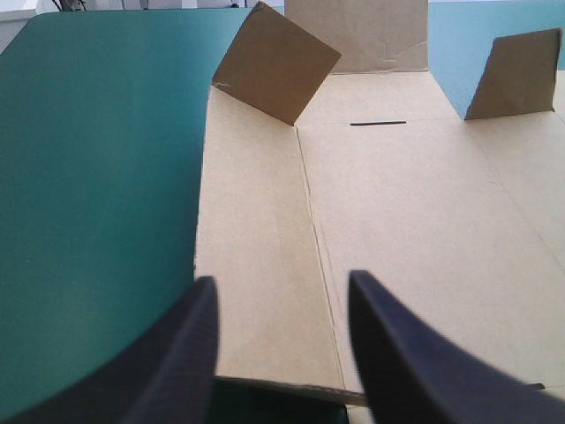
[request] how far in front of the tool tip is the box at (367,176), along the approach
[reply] 28.4 cm
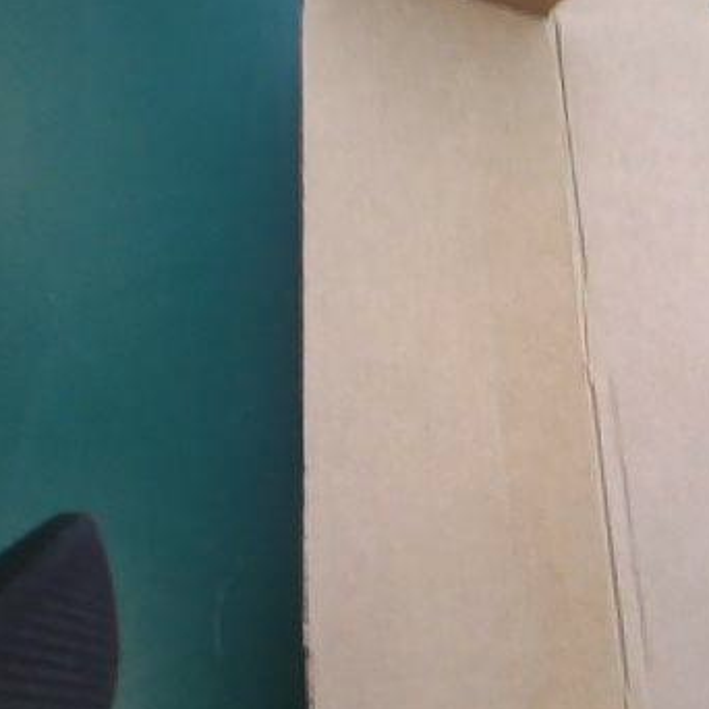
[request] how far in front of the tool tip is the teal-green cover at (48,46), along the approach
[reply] 27.7 cm
